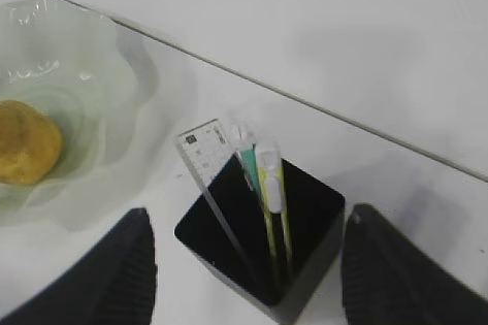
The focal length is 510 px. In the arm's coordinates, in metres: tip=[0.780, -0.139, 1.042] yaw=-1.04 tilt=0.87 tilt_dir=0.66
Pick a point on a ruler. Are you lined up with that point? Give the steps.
Ruler: at (212, 170)
Spot straight below the gripper: (289, 291)
Error right in the image ≈ -0.041 m
Error up in the image ≈ 0.068 m
Image right, in the arm's axes = (cos(yaw), sin(yaw)) = (cos(-1.04), sin(-1.04)) = (0.506, -0.862)
Image up, in the arm's axes = (-sin(yaw), cos(yaw)) = (0.862, 0.506)
Move = error right · image right + error up · image up = -0.041 · (0.506, -0.862) + 0.068 · (0.862, 0.506) = (0.038, 0.070) m
Goal = tip + move = (0.780, -0.139) + (0.038, 0.070) = (0.818, -0.069) m
Distance to move = √(0.038² + 0.070²) = 0.080 m
Lined up (within 0.02 m)? 0.080 ≥ 0.02, so no
